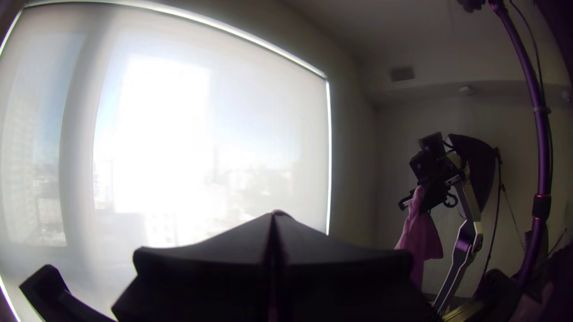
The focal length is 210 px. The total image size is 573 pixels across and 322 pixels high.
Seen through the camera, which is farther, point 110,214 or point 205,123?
point 205,123

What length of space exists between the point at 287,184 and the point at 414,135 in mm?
1369

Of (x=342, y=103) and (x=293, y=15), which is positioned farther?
(x=342, y=103)

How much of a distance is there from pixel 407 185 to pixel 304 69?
4.496 feet

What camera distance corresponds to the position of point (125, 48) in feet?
1.76

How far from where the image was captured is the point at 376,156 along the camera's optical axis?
182.0 centimetres

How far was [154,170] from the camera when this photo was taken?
65.8cm

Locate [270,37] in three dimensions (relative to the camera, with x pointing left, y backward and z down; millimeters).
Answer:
(8, -983, -703)

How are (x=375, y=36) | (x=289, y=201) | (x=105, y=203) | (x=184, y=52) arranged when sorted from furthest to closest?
(x=375, y=36) > (x=289, y=201) > (x=184, y=52) > (x=105, y=203)

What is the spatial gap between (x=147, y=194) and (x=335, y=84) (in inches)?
53.56

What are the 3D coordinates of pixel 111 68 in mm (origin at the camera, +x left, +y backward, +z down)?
(588, -518, -355)

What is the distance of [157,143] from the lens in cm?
66.3

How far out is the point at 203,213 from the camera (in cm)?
77.8

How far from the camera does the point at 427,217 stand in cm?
26.7

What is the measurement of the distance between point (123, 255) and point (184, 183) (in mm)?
382

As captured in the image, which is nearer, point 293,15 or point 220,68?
point 220,68

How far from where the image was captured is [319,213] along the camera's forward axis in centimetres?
122.9

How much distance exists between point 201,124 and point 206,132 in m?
0.04

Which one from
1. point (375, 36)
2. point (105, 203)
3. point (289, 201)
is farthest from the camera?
point (375, 36)

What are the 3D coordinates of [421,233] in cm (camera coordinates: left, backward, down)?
(-24.4, -25.7, 11.2)

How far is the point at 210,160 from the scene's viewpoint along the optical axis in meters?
0.80

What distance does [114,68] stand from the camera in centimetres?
52.7

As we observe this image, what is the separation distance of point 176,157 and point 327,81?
1.10 metres
